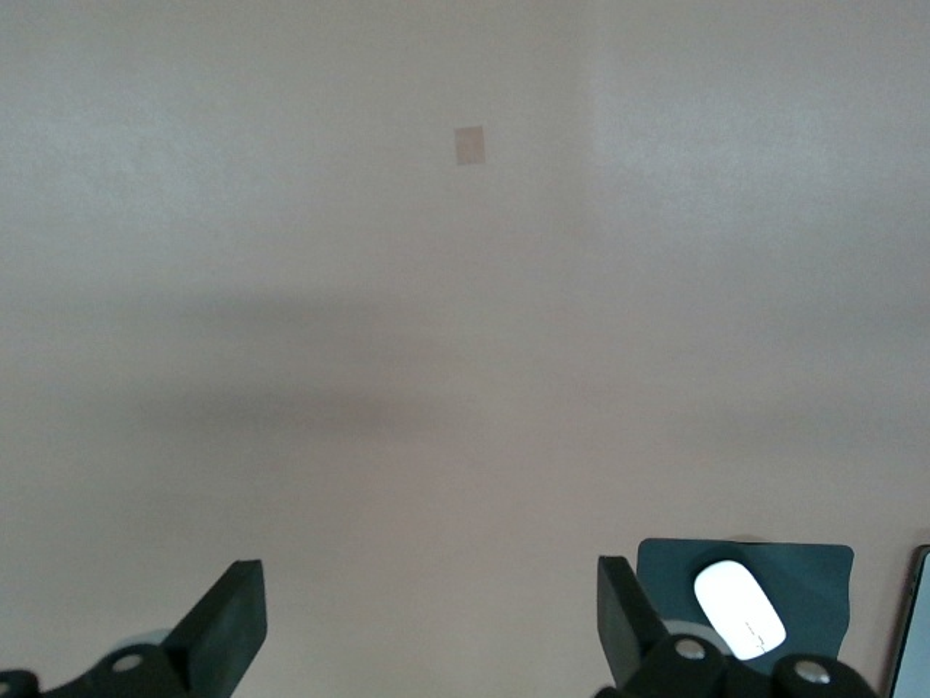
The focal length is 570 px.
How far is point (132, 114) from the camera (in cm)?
47.1
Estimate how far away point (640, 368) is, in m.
0.504
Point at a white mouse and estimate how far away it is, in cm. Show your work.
Location: (738, 607)
Edges: (711, 565), (765, 652)
Size in pixels = √((765 - 711)² + (652 - 565)²) = 102 px
Physical size ≈ 10.2 cm
Depth = focal length × physical size / size in pixels = 570 × 10.2 / 102 = 57.0 cm
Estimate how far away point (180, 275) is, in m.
0.501
